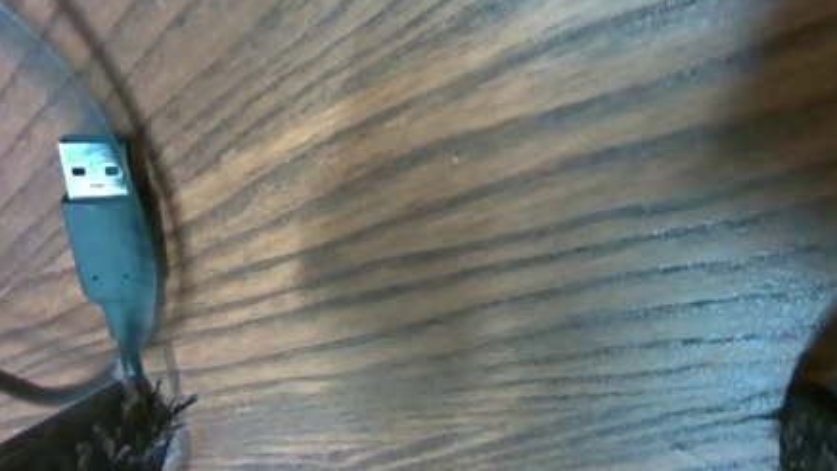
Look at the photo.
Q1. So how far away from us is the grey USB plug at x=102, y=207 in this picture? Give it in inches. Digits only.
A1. 5.2

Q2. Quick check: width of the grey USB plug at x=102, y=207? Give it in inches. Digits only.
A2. 0.7

